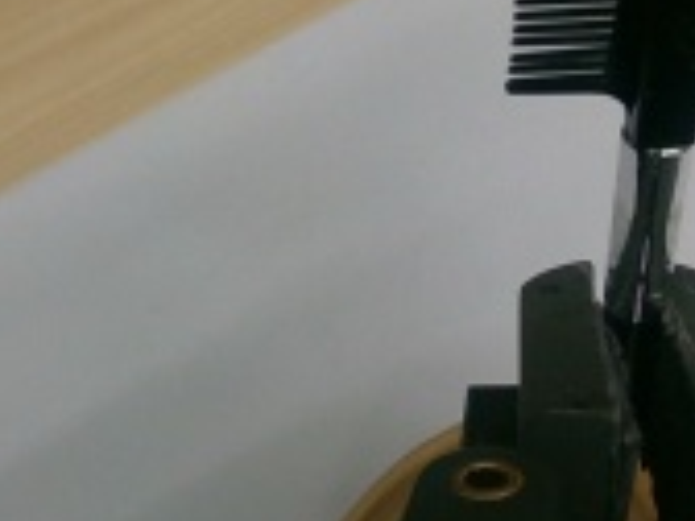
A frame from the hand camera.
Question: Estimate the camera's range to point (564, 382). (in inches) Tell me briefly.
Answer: Point (564, 382) is at a depth of 3.3 in.

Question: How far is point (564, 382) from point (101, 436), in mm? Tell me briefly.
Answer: The vector from point (564, 382) to point (101, 436) has a length of 171 mm.

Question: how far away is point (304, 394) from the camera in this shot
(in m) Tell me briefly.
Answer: Point (304, 394) lies at roughly 0.234 m from the camera.

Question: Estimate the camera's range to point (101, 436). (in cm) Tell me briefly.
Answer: The distance from the camera to point (101, 436) is 23.2 cm.

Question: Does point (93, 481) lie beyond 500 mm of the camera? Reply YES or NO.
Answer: NO.

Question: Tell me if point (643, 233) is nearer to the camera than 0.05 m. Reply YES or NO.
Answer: NO.

